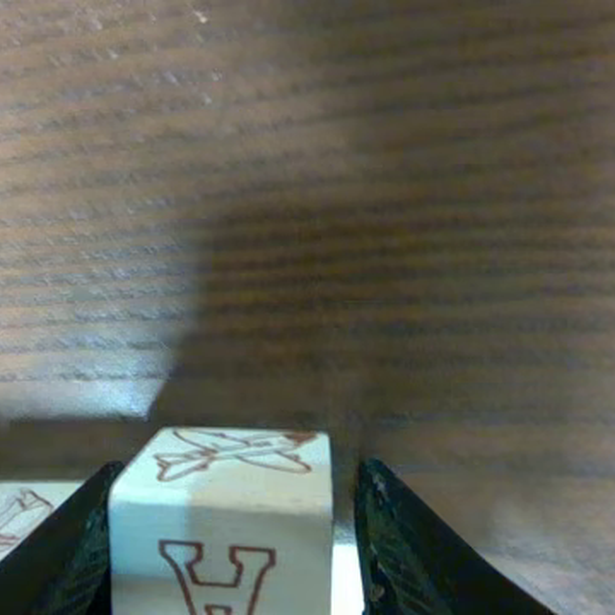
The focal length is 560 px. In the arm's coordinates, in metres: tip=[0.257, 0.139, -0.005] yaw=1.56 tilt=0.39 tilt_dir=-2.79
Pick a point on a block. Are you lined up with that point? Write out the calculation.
Block: pixel (222, 503)
Going straight down, the gripper lands at: (232, 508)
Error right in the picture ≈ 0.001 m
Error up in the picture ≈ 0.008 m
Picture right, in the arm's axes = (cos(yaw), sin(yaw)) = (cos(1.56), sin(1.56)) = (0.011, 1.000)
Picture up, in the arm's axes = (-sin(yaw), cos(yaw)) = (-1.000, 0.011)
Move = error right × picture right + error up × picture up = 0.001 × (0.011, 1.000) + 0.008 × (-1.000, 0.011) = (-0.008, 0.001) m
Target = tip + move = (0.257, 0.139) + (-0.008, 0.001) = (0.249, 0.140) m
Distance to move = √((-0.008)² + 0.001²) = 0.008 m
Lined up (within 0.02 m)? 0.008 < 0.02, so yes
